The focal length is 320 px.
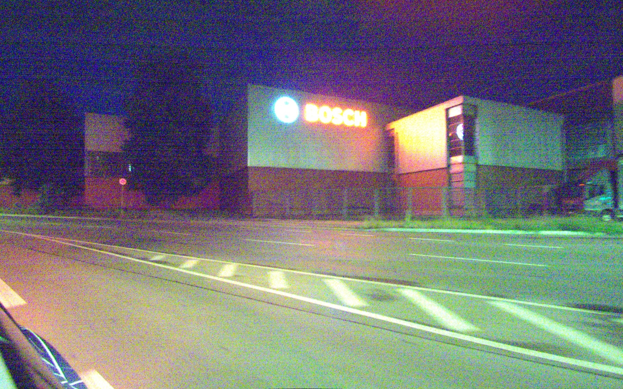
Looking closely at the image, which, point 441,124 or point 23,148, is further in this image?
point 23,148

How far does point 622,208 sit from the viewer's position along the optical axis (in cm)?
1922

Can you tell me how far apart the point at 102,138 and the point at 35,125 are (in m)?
10.9

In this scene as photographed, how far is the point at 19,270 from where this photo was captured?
7.20 meters

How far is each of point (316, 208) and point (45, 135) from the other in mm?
38449

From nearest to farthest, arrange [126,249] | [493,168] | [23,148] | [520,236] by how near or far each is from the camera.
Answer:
[126,249]
[520,236]
[493,168]
[23,148]

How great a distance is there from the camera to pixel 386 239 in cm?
1194

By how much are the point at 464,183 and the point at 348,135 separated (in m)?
12.1

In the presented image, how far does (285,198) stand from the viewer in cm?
2647

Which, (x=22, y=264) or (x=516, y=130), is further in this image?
(x=516, y=130)

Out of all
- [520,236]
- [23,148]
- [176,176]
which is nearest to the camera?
[520,236]

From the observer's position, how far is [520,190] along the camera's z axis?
78.8 ft

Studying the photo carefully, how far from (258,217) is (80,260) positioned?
20.6 m

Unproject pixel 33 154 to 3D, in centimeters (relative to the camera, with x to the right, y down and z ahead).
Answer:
(-3445, -475, 4087)

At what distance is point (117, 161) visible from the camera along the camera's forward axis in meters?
38.7

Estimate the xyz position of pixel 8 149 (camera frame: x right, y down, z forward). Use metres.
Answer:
(-36.53, -5.21, 39.64)

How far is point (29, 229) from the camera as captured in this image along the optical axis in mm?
17908

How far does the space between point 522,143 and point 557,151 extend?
5198 millimetres

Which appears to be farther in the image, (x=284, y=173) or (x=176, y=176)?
(x=176, y=176)

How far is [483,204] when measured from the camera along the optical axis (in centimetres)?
2644

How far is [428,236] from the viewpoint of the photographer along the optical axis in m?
12.9

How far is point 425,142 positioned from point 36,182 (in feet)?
163

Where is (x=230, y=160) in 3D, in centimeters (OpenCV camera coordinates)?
(-846, -356, 3586)
